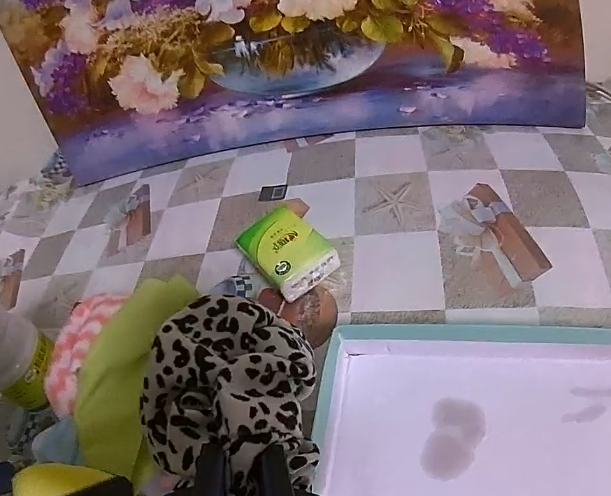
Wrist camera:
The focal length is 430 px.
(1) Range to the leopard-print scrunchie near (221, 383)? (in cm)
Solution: 12.4cm
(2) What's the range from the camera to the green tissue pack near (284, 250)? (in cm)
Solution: 29.3cm
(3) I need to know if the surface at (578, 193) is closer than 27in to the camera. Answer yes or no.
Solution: yes
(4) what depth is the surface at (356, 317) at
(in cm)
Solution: 27.2cm
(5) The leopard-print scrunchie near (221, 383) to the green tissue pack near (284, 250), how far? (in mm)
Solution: 174mm
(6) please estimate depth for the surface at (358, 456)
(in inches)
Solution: 8.2in
